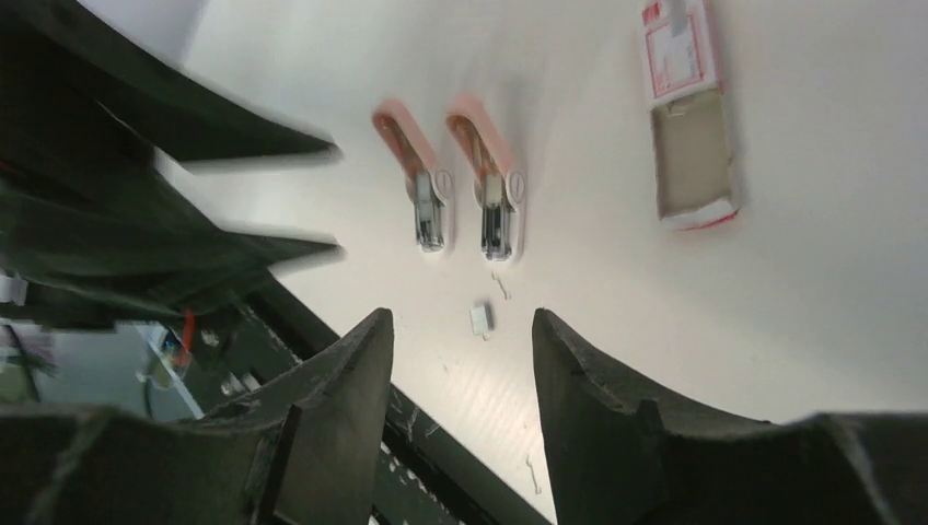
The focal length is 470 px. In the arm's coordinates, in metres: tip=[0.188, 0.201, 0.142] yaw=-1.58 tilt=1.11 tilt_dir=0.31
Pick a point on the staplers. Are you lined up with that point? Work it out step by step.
Staplers: pixel (493, 191)
Spot straight below the gripper: (599, 319)
Error right in the image ≈ -0.059 m
Error up in the image ≈ 0.081 m
Image right, in the arm's axes = (cos(yaw), sin(yaw)) = (cos(-1.58), sin(-1.58)) = (-0.009, -1.000)
Image up, in the arm's axes = (-sin(yaw), cos(yaw)) = (1.000, -0.009)
Move = error right × image right + error up × image up = -0.059 × (-0.009, -1.000) + 0.081 × (1.000, -0.009) = (0.082, 0.058) m
New position = tip + move = (0.188, 0.201) + (0.082, 0.058) = (0.270, 0.259) m
Length of the move = √(0.082² + 0.058²) = 0.100 m
Lined up (within 0.02 m)? 0.100 ≥ 0.02, so no
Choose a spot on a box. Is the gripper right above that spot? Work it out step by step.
Box: pixel (686, 109)
Spot straight below the gripper: (599, 319)
Error right in the image ≈ 0.054 m
Error up in the image ≈ 0.115 m
Image right, in the arm's axes = (cos(yaw), sin(yaw)) = (cos(-1.58), sin(-1.58)) = (-0.009, -1.000)
Image up, in the arm's axes = (-sin(yaw), cos(yaw)) = (1.000, -0.009)
Move = error right × image right + error up × image up = 0.054 × (-0.009, -1.000) + 0.115 × (1.000, -0.009) = (0.115, -0.055) m
New position = tip + move = (0.188, 0.201) + (0.115, -0.055) = (0.303, 0.146) m
Length of the move = √(0.115² + (-0.055)²) = 0.127 m
Lined up (within 0.02 m)? 0.127 ≥ 0.02, so no
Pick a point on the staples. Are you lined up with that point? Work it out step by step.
Staples: pixel (483, 319)
Spot straight below the gripper: (599, 319)
Error right in the image ≈ -0.077 m
Error up in the image ≈ 0.001 m
Image right, in the arm's axes = (cos(yaw), sin(yaw)) = (cos(-1.58), sin(-1.58)) = (-0.009, -1.000)
Image up, in the arm's axes = (-sin(yaw), cos(yaw)) = (1.000, -0.009)
Move = error right × image right + error up × image up = -0.077 × (-0.009, -1.000) + 0.001 × (1.000, -0.009) = (0.002, 0.077) m
New position = tip + move = (0.188, 0.201) + (0.002, 0.077) = (0.190, 0.278) m
Length of the move = √(0.002² + 0.077²) = 0.077 m
Lined up (within 0.02 m)? 0.077 ≥ 0.02, so no
